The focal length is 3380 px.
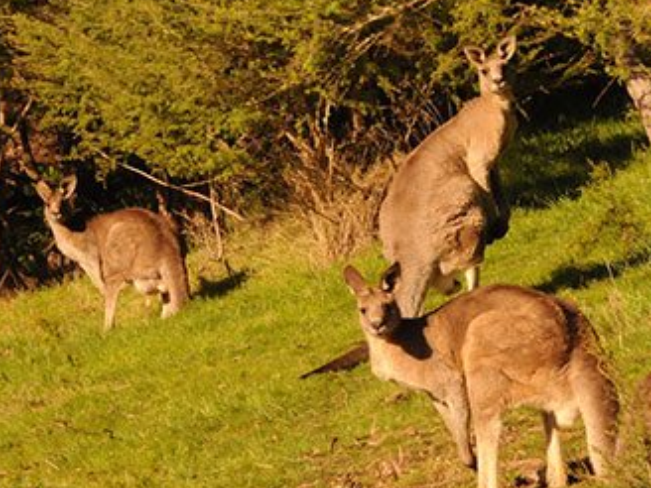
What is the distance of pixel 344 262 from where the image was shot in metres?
40.2

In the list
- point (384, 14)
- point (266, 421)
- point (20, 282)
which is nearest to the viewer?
point (266, 421)

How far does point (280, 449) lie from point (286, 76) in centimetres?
1349

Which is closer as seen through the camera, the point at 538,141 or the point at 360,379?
the point at 360,379

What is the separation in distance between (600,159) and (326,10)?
11067mm

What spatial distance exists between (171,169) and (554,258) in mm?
9760

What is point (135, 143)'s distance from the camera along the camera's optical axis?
42.0 metres

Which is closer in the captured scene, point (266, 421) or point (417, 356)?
point (417, 356)

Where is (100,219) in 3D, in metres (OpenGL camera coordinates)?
(-2.73, 0.30, -41.15)

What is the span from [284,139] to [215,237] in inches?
98.6

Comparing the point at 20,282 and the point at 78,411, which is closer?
the point at 78,411

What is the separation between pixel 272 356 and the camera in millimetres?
33380

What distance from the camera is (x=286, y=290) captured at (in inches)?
1528

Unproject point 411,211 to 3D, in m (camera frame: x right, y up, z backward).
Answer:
(0.81, 0.31, -31.86)

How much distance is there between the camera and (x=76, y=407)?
3240 cm

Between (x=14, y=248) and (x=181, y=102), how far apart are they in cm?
1141

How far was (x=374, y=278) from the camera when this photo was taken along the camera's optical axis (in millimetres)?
36910

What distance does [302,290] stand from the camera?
3843 cm

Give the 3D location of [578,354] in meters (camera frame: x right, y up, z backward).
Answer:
(1.45, -0.63, -19.30)

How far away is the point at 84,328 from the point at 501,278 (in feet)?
23.8

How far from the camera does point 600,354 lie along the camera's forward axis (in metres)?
18.8

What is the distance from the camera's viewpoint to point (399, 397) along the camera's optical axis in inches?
1074

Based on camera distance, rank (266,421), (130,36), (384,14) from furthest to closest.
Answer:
(130,36) > (384,14) > (266,421)
